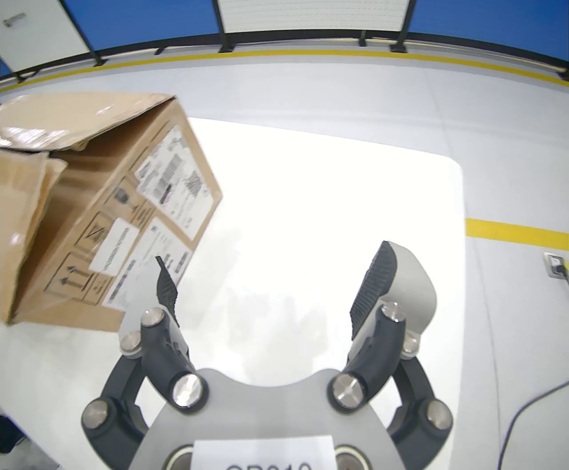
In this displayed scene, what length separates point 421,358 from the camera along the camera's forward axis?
0.763ft

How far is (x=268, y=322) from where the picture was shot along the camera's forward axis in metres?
0.27

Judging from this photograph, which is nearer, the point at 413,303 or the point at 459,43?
the point at 413,303

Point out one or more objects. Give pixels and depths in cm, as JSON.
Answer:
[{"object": "box", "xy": [88, 200], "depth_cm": 16.8}]

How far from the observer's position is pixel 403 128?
4.089ft

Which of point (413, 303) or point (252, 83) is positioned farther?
point (252, 83)

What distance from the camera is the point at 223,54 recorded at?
187.3 cm

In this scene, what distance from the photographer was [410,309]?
78mm

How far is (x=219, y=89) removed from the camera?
160.8 cm

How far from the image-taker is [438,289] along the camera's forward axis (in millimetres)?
263

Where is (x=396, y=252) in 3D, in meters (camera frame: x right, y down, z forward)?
(0.052, 0.007, 0.090)

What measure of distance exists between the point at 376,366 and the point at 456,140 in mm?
1638

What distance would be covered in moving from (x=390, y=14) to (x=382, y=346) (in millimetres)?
2425

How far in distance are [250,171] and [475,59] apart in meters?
2.51

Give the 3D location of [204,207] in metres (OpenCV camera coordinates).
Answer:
(-0.106, -0.041, 0.319)

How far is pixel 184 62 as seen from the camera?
1874 millimetres

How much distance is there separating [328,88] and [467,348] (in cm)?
168.7

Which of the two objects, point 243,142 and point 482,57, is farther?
point 482,57
